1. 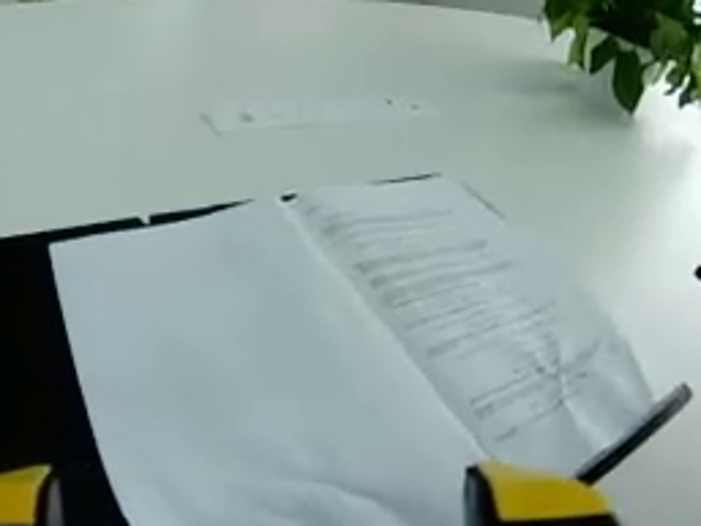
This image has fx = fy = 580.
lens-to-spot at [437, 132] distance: 659 mm
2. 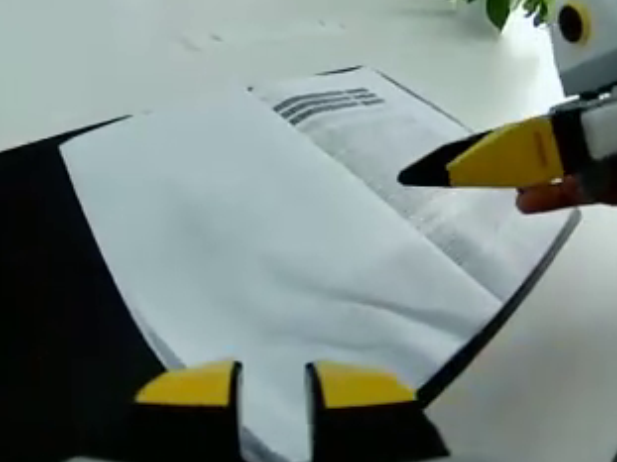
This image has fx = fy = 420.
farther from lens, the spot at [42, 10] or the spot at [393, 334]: the spot at [42, 10]
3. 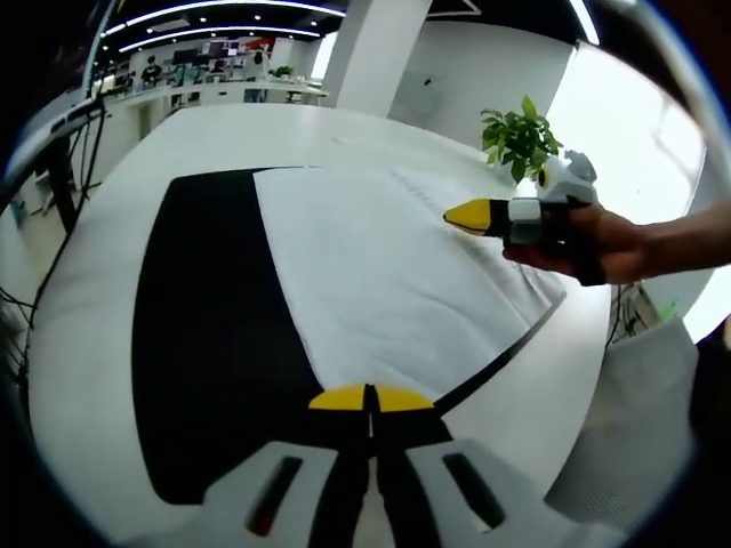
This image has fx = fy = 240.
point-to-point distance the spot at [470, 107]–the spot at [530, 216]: 2980 mm
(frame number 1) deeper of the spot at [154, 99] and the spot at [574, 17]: the spot at [574, 17]
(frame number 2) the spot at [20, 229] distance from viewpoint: 228 mm
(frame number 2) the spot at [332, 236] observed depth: 273 mm
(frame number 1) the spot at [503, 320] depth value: 390 mm
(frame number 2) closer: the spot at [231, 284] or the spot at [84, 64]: the spot at [231, 284]
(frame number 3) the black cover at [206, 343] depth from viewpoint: 111 mm
